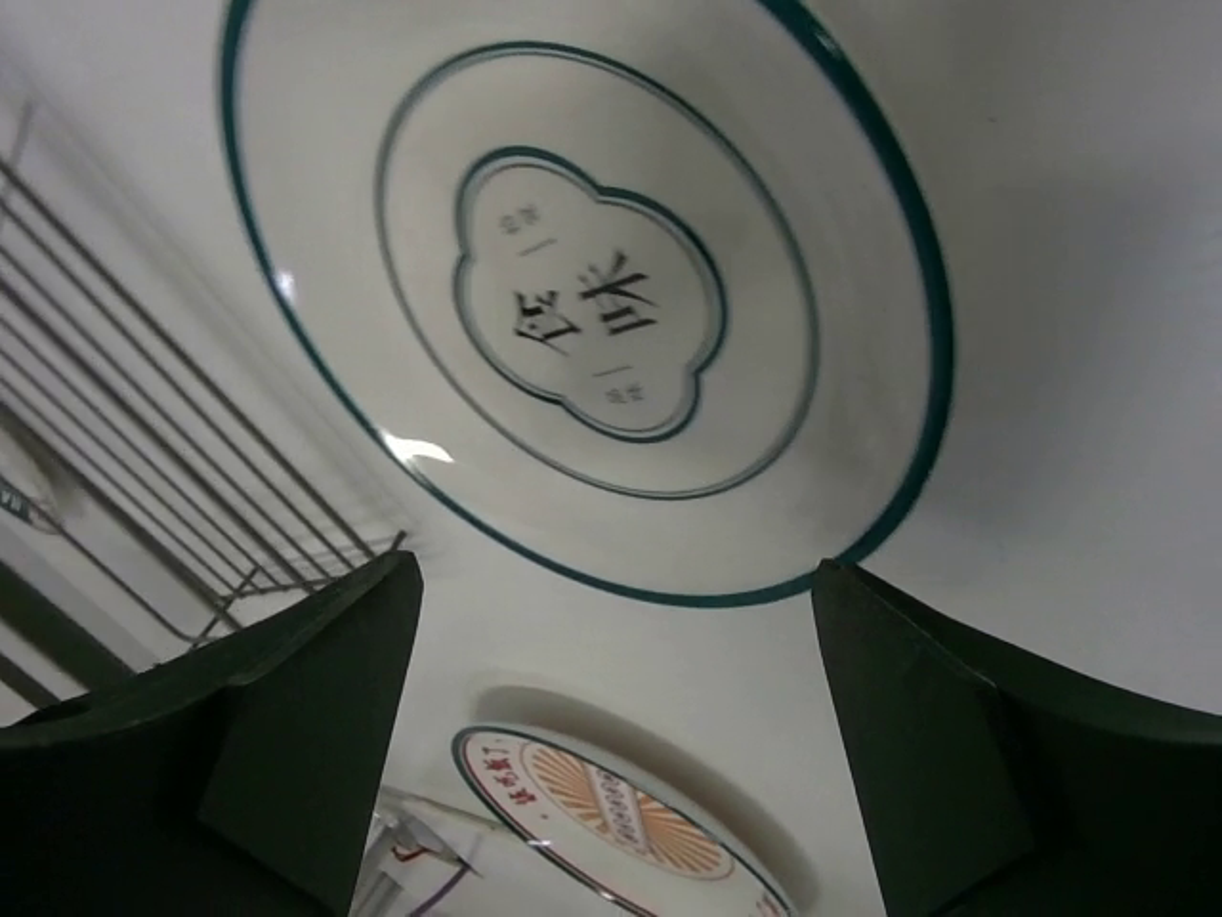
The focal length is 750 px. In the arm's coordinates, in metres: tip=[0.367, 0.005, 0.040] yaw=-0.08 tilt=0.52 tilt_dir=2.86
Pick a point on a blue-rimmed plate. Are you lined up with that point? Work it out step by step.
Blue-rimmed plate: pixel (604, 258)
Spot straight below the gripper: (718, 423)
Gap right in the picture: about -0.030 m
Gap up in the picture: about 0.038 m
Picture right, in the arm's axes = (cos(yaw), sin(yaw)) = (cos(-0.08), sin(-0.08)) = (0.997, -0.080)
Picture up, in the arm's axes = (-sin(yaw), cos(yaw)) = (0.080, 0.997)
Move = gap right * picture right + gap up * picture up = -0.030 * (0.997, -0.080) + 0.038 * (0.080, 0.997) = (-0.027, 0.040) m
New position = tip + move = (0.367, 0.005) + (-0.027, 0.040) = (0.340, 0.045) m
Length of the move = sqrt((-0.027)^2 + 0.040^2) = 0.048 m
Lined up (within 0.02 m)? 0.048 >= 0.02, so no
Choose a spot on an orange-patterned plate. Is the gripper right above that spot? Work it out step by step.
Orange-patterned plate: pixel (608, 822)
Spot straight below the gripper: (718, 423)
Gap right in the picture: about -0.040 m
Gap up in the picture: about -0.310 m
Picture right, in the arm's axes = (cos(yaw), sin(yaw)) = (cos(-0.08), sin(-0.08)) = (0.997, -0.080)
Picture up, in the arm's axes = (-sin(yaw), cos(yaw)) = (0.080, 0.997)
Move = gap right * picture right + gap up * picture up = -0.040 * (0.997, -0.080) + (-0.310) * (0.080, 0.997) = (-0.065, -0.306) m
New position = tip + move = (0.367, 0.005) + (-0.065, -0.306) = (0.302, -0.301) m
Length of the move = sqrt((-0.065)^2 + (-0.306)^2) = 0.313 m
Lined up (within 0.02 m)? 0.313 >= 0.02, so no
